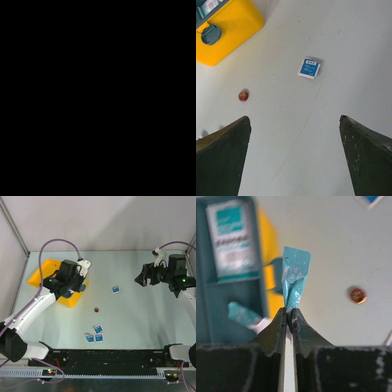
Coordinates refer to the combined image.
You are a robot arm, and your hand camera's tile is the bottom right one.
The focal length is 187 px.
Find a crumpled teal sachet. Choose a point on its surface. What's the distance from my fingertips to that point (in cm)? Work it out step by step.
Where the fingertips would meet: pixel (290, 312), depth ≈ 14.9 cm
Crumpled teal sachet: pixel (295, 277), depth ≈ 13.0 cm
Ahead = object depth − fingertip depth = 13.0 − 14.9 = -1.9 cm
Right of the fingertips ≈ 0.4 cm
Down from the fingertips ≈ -2.7 cm
Straight-line distance = √(ahead² + right² + down²) = √((-1.9)² + 0.4² + (-2.7)²) = 3.3 cm
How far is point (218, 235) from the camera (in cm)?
24.0
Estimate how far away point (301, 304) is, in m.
0.342
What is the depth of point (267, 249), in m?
0.250
